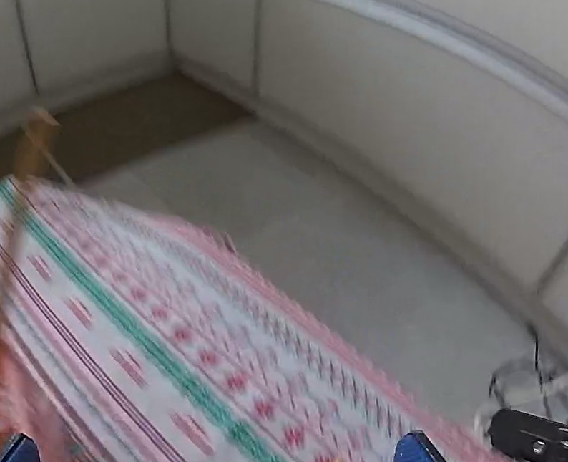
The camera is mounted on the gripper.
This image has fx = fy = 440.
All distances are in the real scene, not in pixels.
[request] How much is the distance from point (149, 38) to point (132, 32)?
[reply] My estimate is 5.9 cm.
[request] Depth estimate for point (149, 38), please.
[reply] The camera is 115.2 cm from point (149, 38).
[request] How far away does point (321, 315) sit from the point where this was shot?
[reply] About 68.4 cm.
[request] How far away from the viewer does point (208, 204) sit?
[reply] Roughly 84.9 cm from the viewpoint.
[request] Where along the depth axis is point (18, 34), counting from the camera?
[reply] Point (18, 34) sits about 87.0 cm away.
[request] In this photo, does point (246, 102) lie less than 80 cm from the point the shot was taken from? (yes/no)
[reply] No.
